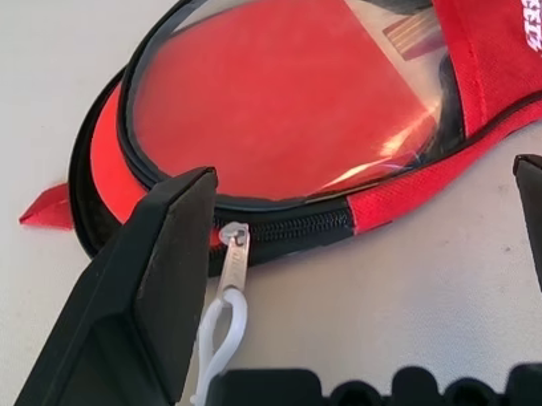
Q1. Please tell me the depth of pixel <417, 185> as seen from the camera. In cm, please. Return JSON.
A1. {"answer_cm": 20.8}

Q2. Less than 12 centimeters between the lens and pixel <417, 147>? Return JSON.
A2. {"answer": false}

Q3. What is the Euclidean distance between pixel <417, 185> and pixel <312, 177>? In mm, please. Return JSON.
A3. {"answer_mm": 44}

